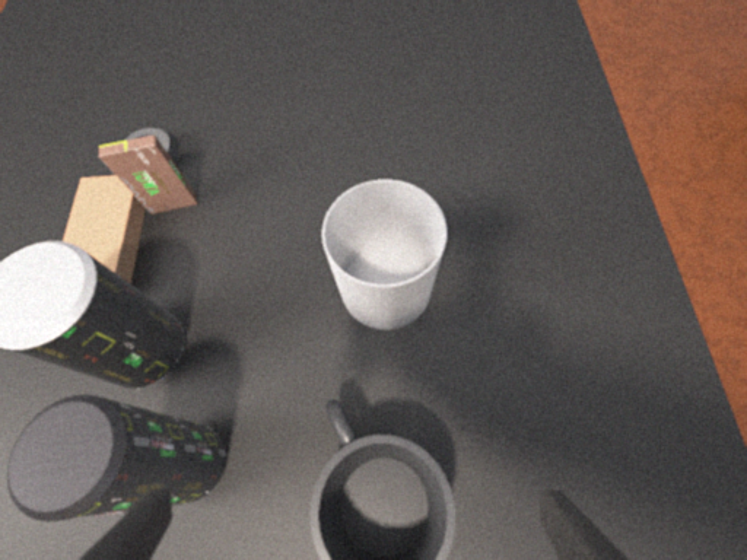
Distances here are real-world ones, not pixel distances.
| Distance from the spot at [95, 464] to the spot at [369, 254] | 24.4 centimetres |
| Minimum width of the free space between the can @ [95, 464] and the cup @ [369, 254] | 13.2 centimetres |
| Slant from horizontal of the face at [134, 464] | 90° |
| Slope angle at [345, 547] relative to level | 83° |
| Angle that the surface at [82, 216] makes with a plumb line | 90° |
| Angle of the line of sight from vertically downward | 25° |
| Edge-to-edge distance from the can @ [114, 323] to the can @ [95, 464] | 4.1 centimetres |
